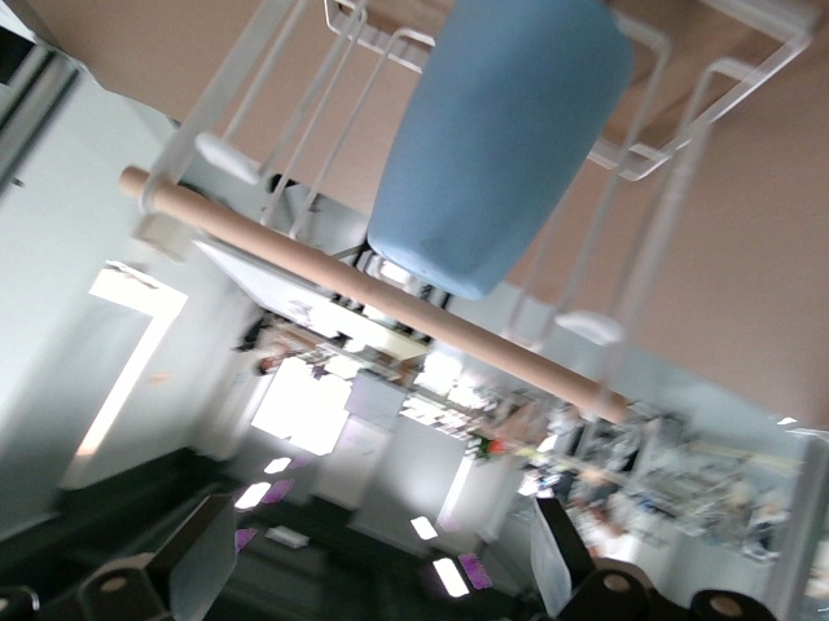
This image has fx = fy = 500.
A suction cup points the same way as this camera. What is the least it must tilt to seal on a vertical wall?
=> about 10°
